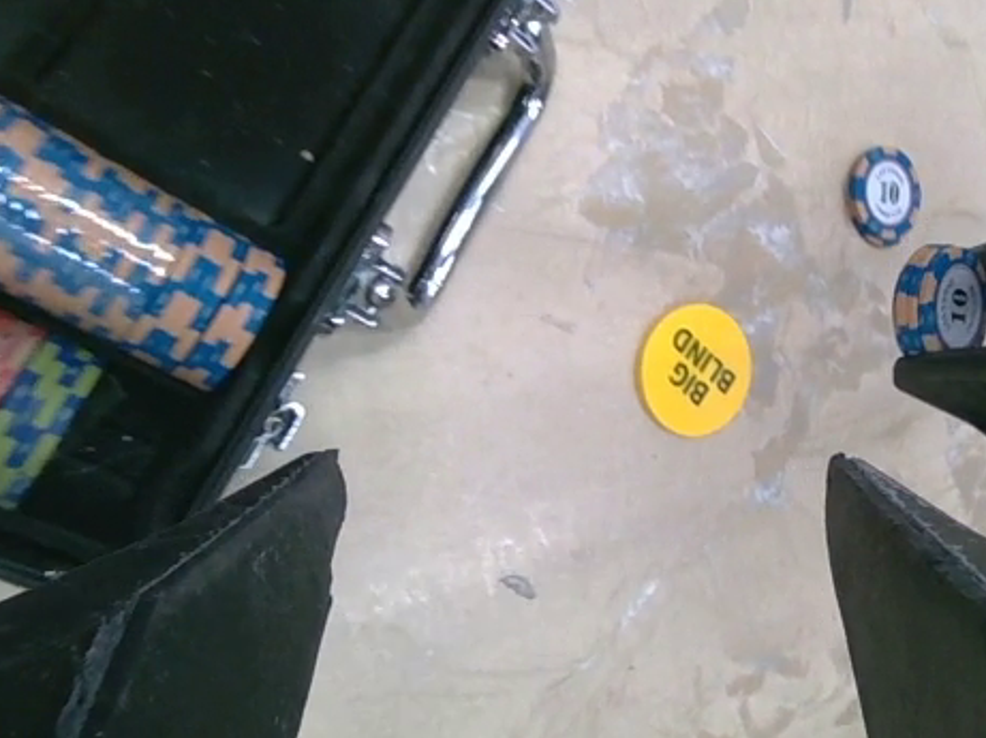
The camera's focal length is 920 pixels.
(1) Relative to where the hand is now, is the yellow button left or right?
Solution: Right.
(2) remaining TCP advance to the yellow button? No need to be exact.
Solution: 14 cm.
